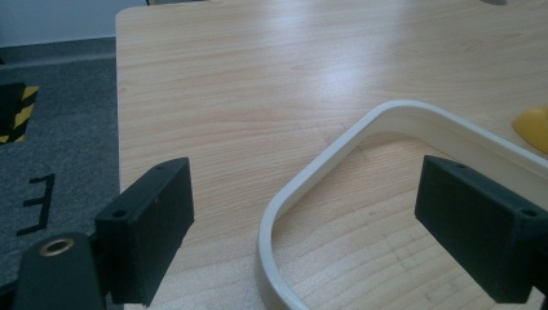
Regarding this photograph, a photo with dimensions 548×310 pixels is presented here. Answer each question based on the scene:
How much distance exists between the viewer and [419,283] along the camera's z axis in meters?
0.154

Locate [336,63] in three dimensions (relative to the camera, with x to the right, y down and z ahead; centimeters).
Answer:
(6.5, -9.5, 29.2)

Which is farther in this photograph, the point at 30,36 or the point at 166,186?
the point at 30,36

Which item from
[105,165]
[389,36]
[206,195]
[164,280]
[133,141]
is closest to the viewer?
[164,280]

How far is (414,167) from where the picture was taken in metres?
0.208

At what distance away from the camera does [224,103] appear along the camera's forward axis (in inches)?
9.49

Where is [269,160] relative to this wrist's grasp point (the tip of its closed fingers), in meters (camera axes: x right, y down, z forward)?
(-0.013, -0.003, 0.091)

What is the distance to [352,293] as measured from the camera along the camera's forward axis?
0.149 meters

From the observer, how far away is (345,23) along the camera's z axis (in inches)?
13.94

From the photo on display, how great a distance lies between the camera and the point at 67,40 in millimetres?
1239

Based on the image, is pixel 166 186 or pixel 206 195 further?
pixel 206 195

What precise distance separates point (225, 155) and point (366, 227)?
108 mm

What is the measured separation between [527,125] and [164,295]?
0.299m

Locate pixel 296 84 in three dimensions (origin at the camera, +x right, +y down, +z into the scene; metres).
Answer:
(0.021, -0.067, 0.265)

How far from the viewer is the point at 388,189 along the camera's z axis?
194 millimetres

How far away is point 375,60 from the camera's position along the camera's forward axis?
0.303 m

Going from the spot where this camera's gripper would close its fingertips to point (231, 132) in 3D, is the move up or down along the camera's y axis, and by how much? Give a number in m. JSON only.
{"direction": "up", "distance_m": 0.025}

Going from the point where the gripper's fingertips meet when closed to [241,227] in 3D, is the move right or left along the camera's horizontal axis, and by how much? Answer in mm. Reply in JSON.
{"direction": "left", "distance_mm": 30}

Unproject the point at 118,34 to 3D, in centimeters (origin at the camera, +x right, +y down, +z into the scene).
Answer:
(-17.2, -13.3, 30.6)

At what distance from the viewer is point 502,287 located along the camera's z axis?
6.7 cm

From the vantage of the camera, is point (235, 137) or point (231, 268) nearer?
point (231, 268)

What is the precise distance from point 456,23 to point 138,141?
1.371 feet

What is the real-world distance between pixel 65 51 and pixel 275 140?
148.1 cm

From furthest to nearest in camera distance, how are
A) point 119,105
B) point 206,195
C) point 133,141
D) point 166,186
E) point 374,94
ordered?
point 374,94, point 119,105, point 133,141, point 206,195, point 166,186

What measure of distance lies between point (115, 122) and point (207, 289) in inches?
42.41

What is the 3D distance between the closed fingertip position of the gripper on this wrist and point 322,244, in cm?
7.1

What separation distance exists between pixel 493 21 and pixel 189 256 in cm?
48.6
